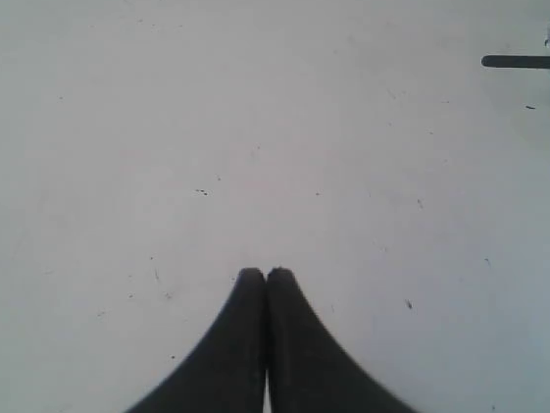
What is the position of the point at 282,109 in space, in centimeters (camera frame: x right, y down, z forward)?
(0.6, -7.7, 37.7)

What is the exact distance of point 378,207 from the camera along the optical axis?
30.7 cm

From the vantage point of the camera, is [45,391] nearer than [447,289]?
Yes

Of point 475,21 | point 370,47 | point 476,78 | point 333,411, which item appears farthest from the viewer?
point 475,21

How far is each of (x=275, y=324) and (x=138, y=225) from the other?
0.217 meters

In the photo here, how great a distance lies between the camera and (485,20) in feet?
1.591

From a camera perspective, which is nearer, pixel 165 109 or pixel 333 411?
pixel 333 411

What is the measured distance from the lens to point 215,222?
29.5 centimetres

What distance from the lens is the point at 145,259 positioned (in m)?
0.275

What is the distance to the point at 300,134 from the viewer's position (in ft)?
1.165

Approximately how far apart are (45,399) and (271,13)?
0.409m

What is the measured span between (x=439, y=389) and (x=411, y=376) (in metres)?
0.013

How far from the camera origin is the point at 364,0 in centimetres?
51.5

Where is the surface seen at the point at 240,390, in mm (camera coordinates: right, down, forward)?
(-5, 26, 70)

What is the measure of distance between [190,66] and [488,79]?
25.6 centimetres

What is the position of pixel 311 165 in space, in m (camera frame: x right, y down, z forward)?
(0.025, -0.029, 0.333)

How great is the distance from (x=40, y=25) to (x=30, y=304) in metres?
0.335

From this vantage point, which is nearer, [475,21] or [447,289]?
[447,289]

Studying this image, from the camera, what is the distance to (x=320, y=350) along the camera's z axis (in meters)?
0.083

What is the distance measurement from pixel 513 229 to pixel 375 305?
107 mm

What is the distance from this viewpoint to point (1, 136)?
34.9 centimetres

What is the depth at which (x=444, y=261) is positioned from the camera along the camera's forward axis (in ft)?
0.919

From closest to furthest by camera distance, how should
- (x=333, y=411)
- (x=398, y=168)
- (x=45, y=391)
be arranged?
(x=333, y=411) < (x=45, y=391) < (x=398, y=168)
